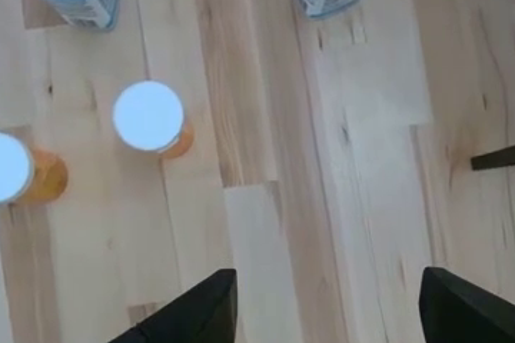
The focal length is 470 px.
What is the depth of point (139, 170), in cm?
36.3
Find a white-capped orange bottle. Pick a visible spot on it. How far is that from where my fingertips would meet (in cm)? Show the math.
Where the fingertips would meet: pixel (332, 290), depth ≈ 10.9 cm
White-capped orange bottle: pixel (10, 172), depth ≈ 29.3 cm
Forward = object depth − fingertip depth = 29.3 − 10.9 = 18.4 cm
Right of the fingertips ≈ -18.7 cm
Down from the fingertips ≈ -4.4 cm
Straight-line distance = √(forward² + right² + down²) = √(18.4² + (-18.7)² + (-4.4)²) = 26.6 cm
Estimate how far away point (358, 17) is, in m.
0.37
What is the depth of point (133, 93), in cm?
29.8
